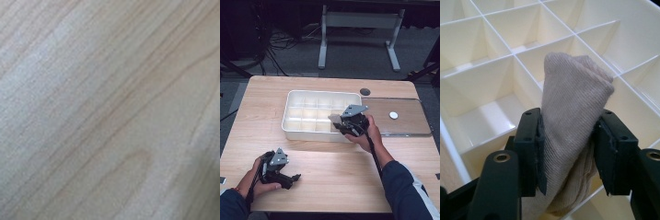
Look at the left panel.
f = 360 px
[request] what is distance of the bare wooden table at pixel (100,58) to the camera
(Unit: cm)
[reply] 11.8cm.
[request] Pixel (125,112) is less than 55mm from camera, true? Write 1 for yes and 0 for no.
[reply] 0
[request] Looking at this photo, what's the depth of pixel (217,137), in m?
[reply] 0.110m.
